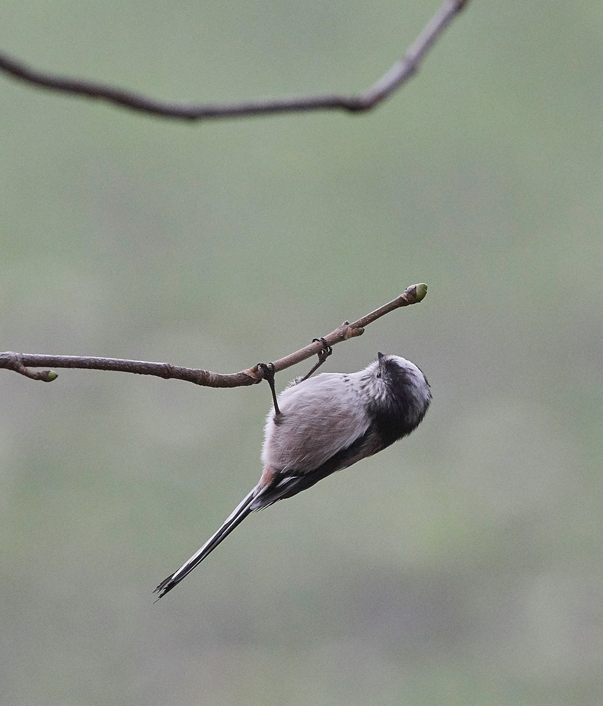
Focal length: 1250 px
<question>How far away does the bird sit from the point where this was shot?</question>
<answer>48.1 cm</answer>
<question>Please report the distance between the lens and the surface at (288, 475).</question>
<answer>47.9 cm</answer>
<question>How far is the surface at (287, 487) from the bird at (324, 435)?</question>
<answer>2.5 cm</answer>
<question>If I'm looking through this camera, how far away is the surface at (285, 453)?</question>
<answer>47.7 cm</answer>
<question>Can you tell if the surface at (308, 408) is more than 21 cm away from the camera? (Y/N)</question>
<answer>Y</answer>
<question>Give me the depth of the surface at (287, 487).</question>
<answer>47.5 cm</answer>
